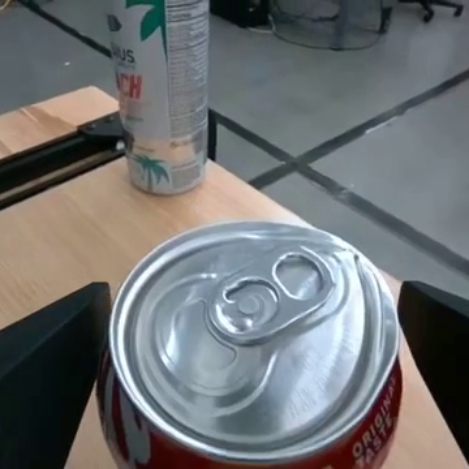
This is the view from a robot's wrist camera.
### If they were exactly equal in size, which would fill less of the frame: the white-green can near [158, 28] or the red Coke can near [210, 397]?
the white-green can

### A shout from the camera bounces off each object. Which of the white-green can near [158, 28] or the red Coke can near [210, 397] sends its echo back quicker?
the red Coke can

### If a scanner read this picture from top to bottom, which of the white-green can near [158, 28] or the red Coke can near [210, 397] would get scanned first?
the white-green can

### If each object's y is its pixel distance from the top edge of the image, which is farther from zero, the red Coke can near [210, 397] or the white-green can near [158, 28]?
the red Coke can

### If I widen the canvas only on the side where the white-green can near [158, 28] lies relative to the gripper, do I extend the right or left edge?
left

### For a person standing where the camera is and facing the same way, which hand, right or left, is farther from the white-green can near [158, 28]?
right

